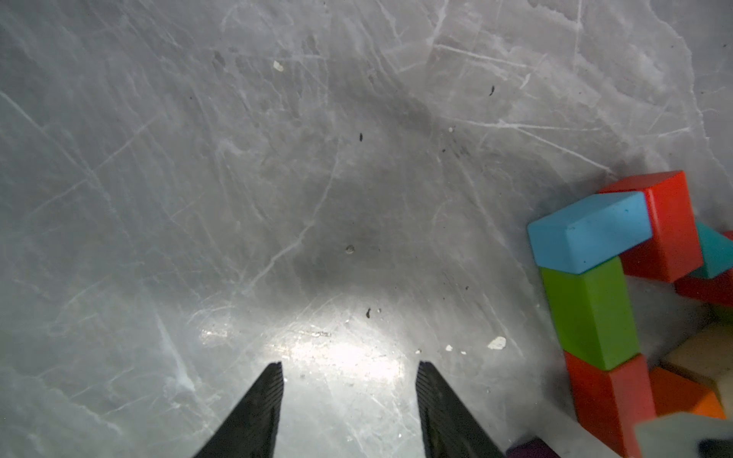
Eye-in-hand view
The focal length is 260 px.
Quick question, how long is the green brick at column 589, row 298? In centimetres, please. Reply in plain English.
About 6.1 centimeters.

